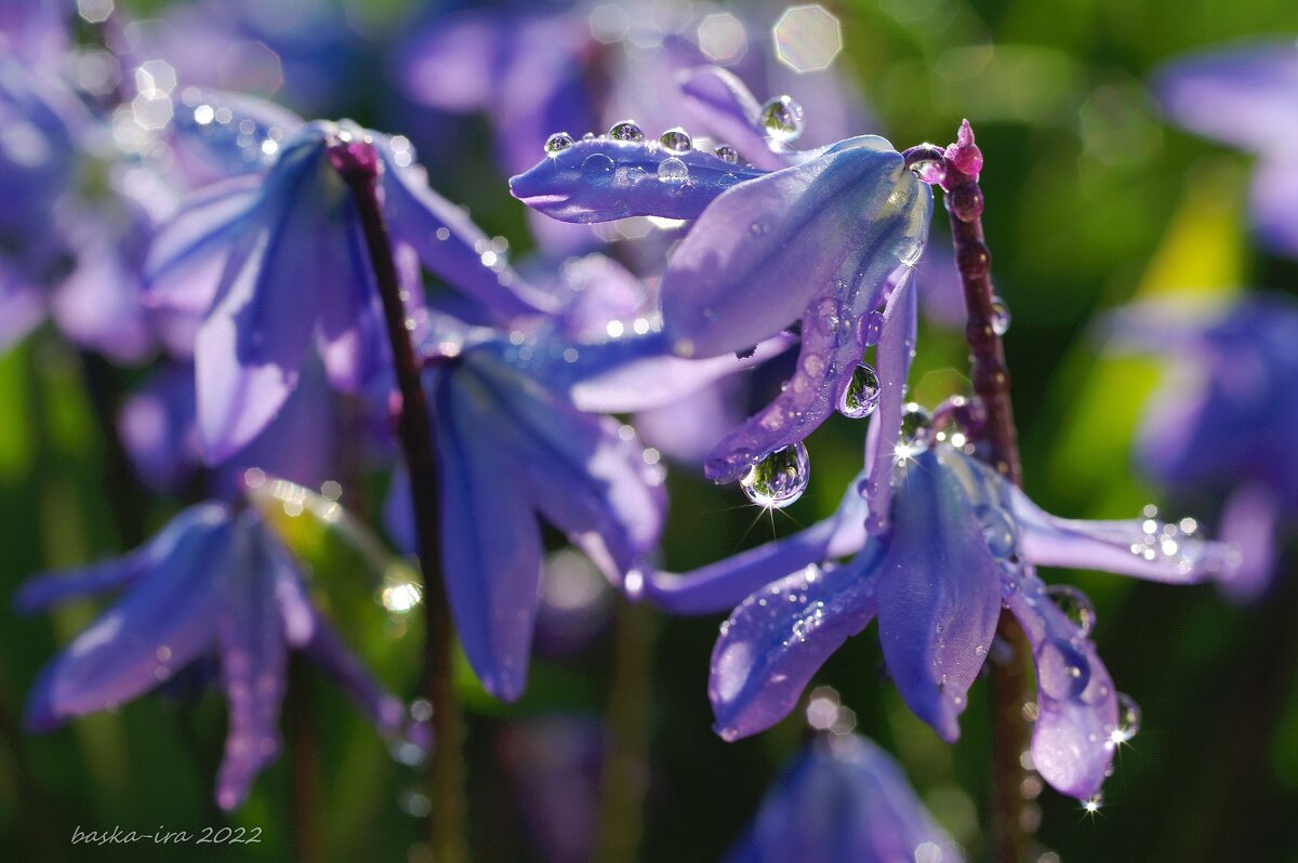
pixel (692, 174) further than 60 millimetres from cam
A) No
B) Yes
B)
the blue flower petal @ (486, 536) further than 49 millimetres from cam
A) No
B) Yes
B)
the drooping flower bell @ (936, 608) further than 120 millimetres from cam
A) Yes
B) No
B)
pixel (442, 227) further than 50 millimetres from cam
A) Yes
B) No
A)
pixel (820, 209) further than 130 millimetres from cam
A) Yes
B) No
B)
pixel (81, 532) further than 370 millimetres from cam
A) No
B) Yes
A)
